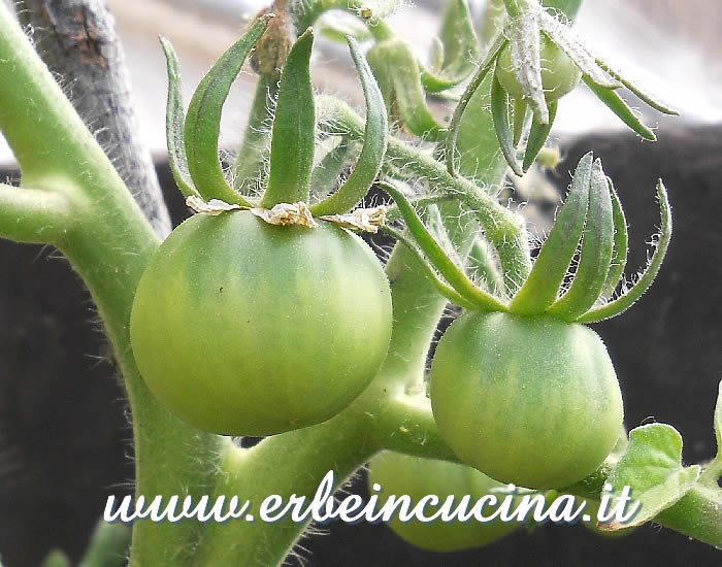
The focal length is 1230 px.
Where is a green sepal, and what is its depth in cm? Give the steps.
Pixel: (211, 118)
Edges: (201, 194), (259, 19)
Size in the image = sqrt((259 - 201)^2 + (194 - 19)^2) = 184 px
Actual size: about 1.7 cm
Distance = focal length * actual size / size in the image = 1230 * 1.7 / 184 = 11.4 cm
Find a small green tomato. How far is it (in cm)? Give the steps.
Pixel: (259, 323)
Edges: (131, 333), (389, 314)
Size in the image = sqrt((389 - 131)^2 + (333 - 314)^2) = 259 px
Actual size: about 2.4 cm
Distance = focal length * actual size / size in the image = 1230 * 2.4 / 259 = 11.4 cm
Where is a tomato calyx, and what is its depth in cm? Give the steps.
Pixel: (556, 256)
Edges: (428, 268), (667, 245)
Size in the image = sqrt((667 - 428)^2 + (268 - 245)^2) = 240 px
Actual size: about 2.3 cm
Distance = focal length * actual size / size in the image = 1230 * 2.3 / 240 = 11.8 cm
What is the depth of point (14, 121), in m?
0.137
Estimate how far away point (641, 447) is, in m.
0.128
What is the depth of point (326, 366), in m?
0.113
